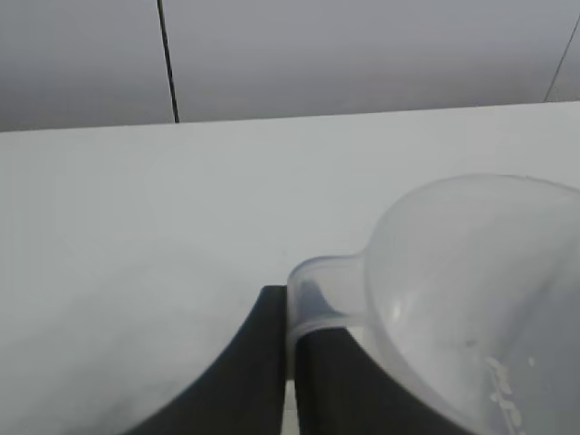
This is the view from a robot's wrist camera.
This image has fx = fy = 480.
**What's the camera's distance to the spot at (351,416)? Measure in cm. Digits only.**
6.6

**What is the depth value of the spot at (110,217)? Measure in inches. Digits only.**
12.4

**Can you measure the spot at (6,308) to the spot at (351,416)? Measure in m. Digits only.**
0.250

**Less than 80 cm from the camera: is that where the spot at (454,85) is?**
yes

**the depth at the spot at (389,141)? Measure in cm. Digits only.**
39.3

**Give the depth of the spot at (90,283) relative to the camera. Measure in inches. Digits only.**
10.7

